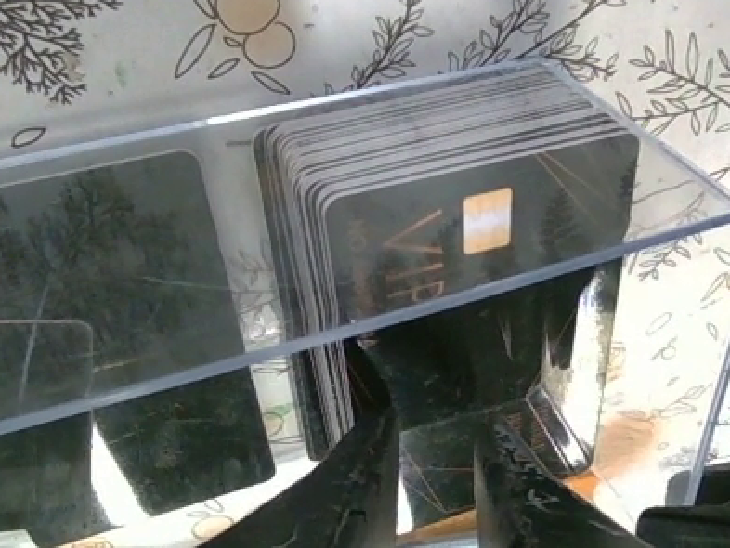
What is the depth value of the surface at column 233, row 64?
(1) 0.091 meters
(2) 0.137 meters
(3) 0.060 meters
(2)
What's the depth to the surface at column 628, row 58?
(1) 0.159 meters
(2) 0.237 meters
(1)
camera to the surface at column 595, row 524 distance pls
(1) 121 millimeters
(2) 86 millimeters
(2)
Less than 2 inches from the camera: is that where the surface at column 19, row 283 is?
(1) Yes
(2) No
(2)
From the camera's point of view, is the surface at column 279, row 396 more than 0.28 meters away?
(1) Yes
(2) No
(2)
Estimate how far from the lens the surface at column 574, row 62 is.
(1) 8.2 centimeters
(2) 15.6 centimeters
(2)
